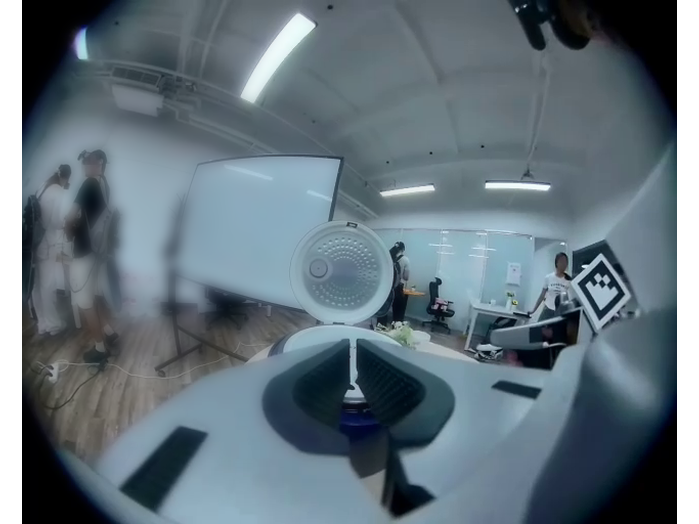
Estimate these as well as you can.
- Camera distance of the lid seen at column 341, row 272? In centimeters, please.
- 39cm
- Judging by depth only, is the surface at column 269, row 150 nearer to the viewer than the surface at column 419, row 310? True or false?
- true
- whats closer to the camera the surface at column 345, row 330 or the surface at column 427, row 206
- the surface at column 345, row 330
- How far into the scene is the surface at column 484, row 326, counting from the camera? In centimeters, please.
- 249cm
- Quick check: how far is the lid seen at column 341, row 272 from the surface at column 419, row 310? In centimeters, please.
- 383cm
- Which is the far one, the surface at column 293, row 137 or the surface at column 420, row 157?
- the surface at column 420, row 157
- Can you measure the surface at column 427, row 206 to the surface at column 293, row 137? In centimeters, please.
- 364cm
